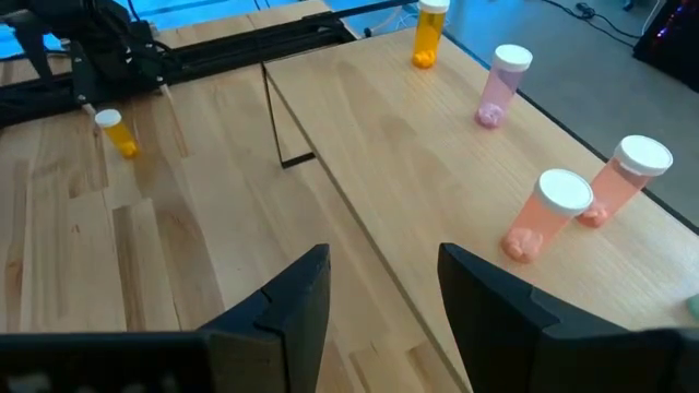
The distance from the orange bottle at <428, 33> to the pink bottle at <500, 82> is 9 cm.
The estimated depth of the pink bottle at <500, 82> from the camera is 27 cm.
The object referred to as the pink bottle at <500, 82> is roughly 6 cm long.
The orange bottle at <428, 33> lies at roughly 32 cm from the camera.
